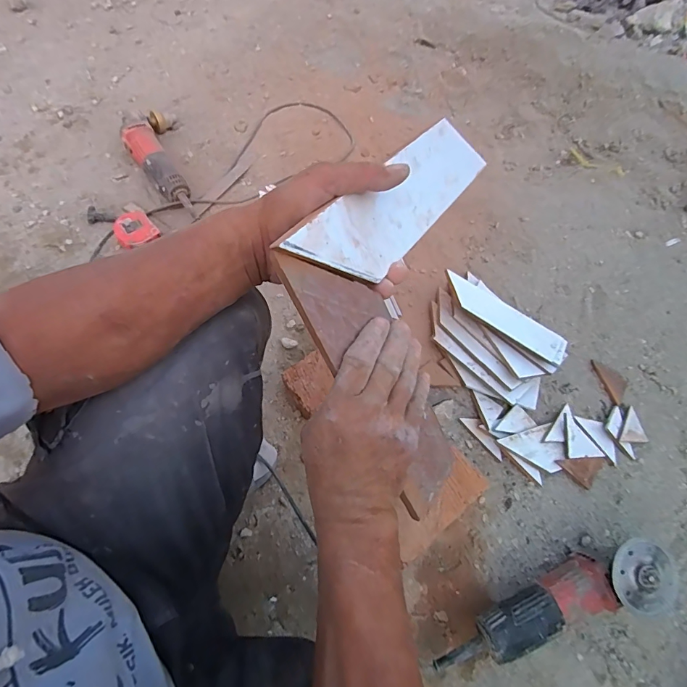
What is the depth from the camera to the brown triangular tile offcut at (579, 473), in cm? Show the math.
Opposite edges: (557, 462), (606, 462)
Actual size across the view: about 8.0 cm
Apparent size = 606 - 557 = 49 px
Focal length: about 410 px
Distance = focal length * actual size / apparent size = 410 * 8.0 / 49 = 66.9 cm
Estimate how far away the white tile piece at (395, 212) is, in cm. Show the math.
Opposite edges: (323, 267), (476, 150)
Actual size across the view: about 16.5 cm
Apparent size = sqrt((476 - 323)^2 + (267 - 150)^2) = 193 px
Distance = focal length * actual size / apparent size = 410 * 16.5 / 193 = 35.1 cm
